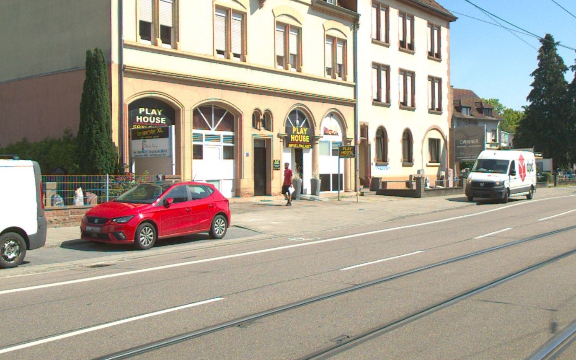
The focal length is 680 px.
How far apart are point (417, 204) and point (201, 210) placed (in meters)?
16.6

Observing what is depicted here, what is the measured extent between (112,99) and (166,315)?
17404 mm

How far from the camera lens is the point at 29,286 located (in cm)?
1099

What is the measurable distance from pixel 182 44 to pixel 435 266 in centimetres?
1777

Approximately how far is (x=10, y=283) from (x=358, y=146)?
2814cm

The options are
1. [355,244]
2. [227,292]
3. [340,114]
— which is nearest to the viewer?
[227,292]

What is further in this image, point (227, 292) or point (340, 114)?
point (340, 114)

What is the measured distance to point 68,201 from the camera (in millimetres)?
23071

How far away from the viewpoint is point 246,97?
96.8 feet

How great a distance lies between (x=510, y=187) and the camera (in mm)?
33958

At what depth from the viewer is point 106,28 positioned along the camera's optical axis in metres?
24.0

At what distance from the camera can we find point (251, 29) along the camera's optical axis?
2983 cm

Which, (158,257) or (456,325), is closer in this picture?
(456,325)

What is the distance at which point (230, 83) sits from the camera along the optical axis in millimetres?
28586

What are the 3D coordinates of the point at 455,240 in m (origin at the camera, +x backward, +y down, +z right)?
(-15.90, 1.35, 3.95)

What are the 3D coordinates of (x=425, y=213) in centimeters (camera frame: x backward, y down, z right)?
(-2628, 123, 535)

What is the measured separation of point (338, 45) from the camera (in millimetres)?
35584

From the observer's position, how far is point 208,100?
27650 millimetres

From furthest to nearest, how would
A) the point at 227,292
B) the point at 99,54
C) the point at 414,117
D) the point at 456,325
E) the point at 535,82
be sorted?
1. the point at 535,82
2. the point at 414,117
3. the point at 99,54
4. the point at 227,292
5. the point at 456,325

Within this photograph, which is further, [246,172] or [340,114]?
[340,114]

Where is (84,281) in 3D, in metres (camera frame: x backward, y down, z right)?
(-11.26, 1.60, -3.36)

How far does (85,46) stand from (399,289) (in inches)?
745

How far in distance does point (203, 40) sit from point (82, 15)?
490 cm
